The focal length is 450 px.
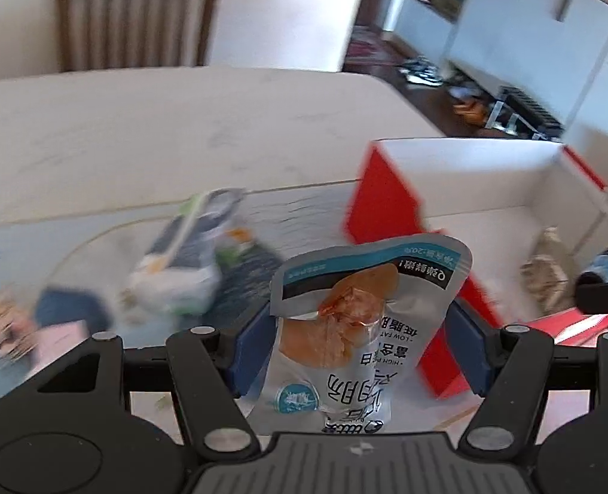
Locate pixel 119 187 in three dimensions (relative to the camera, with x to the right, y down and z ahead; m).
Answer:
(-0.195, -0.058, 0.441)

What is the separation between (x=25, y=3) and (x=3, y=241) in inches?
38.36

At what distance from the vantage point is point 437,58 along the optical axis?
2661 mm

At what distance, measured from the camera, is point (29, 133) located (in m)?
0.468

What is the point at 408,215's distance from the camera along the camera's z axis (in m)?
0.351

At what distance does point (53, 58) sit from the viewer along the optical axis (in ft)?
3.499

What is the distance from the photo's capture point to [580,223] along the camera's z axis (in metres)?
0.468

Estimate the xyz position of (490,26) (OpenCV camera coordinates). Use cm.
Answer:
(104.5, -125.2, 216.8)

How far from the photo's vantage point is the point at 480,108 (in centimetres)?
236.9

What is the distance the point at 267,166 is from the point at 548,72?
202.8 cm

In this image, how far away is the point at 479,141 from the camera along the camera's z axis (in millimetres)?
433

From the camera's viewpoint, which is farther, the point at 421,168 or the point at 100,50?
the point at 100,50

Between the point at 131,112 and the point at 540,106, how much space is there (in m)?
2.119

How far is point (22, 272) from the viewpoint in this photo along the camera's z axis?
34.4 centimetres

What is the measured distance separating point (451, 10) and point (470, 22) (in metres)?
0.213

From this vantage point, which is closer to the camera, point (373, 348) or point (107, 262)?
point (373, 348)

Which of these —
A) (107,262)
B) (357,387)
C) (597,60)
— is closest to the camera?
(357,387)

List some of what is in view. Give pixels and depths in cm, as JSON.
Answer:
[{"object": "silver snack pouch", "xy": [359, 341], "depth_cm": 14.5}, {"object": "red box", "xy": [394, 215], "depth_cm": 37.2}]
